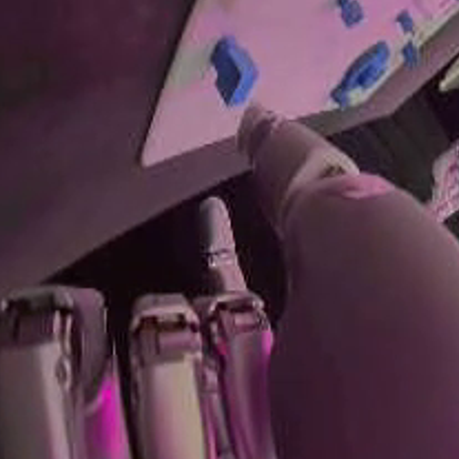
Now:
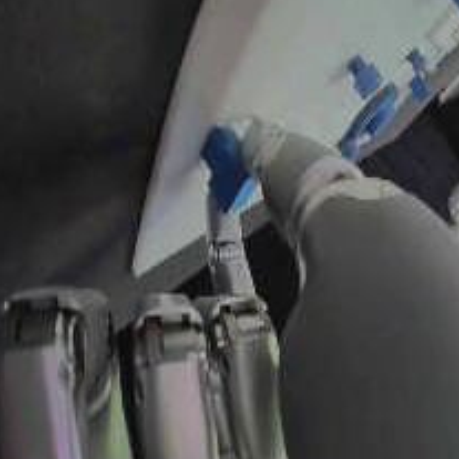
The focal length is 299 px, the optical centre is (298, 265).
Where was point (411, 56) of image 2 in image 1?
[401, 17]
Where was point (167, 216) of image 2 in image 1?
[178, 109]
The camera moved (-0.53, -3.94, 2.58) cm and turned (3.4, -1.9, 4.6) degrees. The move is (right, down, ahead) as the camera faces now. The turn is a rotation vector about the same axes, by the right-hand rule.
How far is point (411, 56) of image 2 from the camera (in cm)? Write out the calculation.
Same point in image 1: (401, 17)
Lens distortion: too large to triangulate
Depth ≈ 21.8 cm
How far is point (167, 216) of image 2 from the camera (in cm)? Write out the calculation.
Same point in image 1: (178, 109)
Lens distortion: too large to triangulate
Depth ≈ 14.4 cm
